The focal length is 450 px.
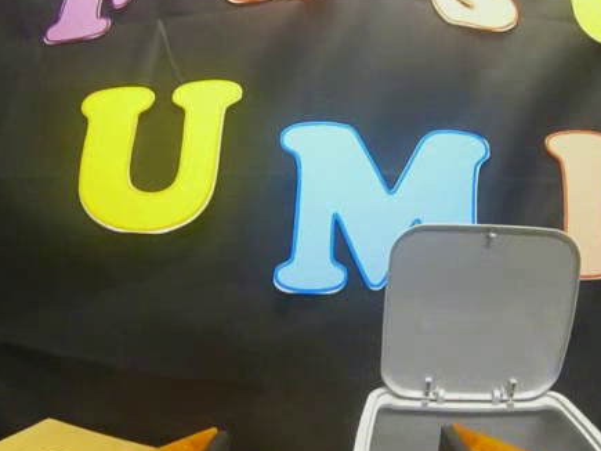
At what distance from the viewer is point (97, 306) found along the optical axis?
69.8 centimetres

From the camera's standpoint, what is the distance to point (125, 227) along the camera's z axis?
689 millimetres

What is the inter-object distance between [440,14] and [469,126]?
0.276 metres

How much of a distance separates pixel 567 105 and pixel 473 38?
230mm

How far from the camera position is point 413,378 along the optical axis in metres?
0.413

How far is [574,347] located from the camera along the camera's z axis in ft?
2.079

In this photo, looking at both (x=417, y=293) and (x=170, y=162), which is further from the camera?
(x=170, y=162)

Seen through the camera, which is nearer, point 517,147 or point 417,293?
point 417,293

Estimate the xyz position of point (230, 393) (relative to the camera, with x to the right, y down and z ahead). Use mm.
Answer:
(-121, 310, 669)

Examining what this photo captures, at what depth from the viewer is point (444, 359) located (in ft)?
1.337

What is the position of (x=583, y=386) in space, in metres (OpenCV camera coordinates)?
(0.506, 0.327, 0.621)

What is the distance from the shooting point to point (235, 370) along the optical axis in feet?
2.198

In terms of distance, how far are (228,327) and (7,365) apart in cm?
49.9

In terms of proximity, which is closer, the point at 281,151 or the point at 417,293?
the point at 417,293

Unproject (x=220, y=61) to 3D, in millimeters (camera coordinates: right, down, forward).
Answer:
(-144, -323, 710)

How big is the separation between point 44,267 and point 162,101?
400 mm

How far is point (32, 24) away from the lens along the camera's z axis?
2.430 ft

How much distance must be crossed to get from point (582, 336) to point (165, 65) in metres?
0.920

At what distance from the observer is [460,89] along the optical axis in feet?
2.337

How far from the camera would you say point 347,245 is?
2.246 ft

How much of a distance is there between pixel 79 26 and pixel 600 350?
1.234 metres
